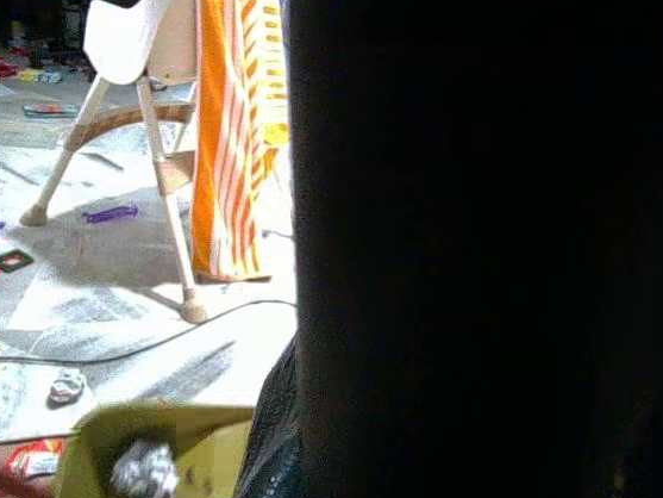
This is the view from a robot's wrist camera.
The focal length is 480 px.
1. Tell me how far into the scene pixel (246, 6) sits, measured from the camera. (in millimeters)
1139
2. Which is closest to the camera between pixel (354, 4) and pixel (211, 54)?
pixel (354, 4)
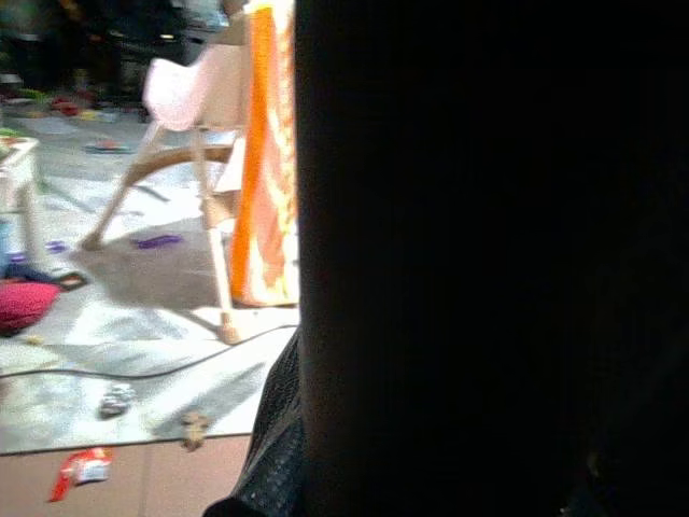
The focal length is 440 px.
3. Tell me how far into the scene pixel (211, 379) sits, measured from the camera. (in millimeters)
1138
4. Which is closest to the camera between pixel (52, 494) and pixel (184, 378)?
pixel (52, 494)
